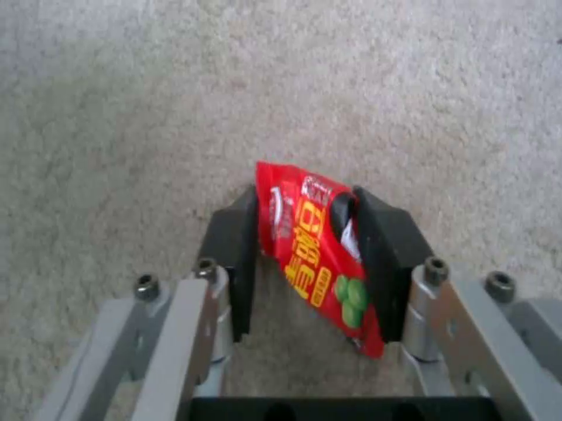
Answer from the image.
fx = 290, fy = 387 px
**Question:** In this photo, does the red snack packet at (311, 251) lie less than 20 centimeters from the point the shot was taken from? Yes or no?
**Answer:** Yes.

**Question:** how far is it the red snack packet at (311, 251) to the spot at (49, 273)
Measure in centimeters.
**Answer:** 12

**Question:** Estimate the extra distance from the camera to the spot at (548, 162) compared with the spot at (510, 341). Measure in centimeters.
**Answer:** 7

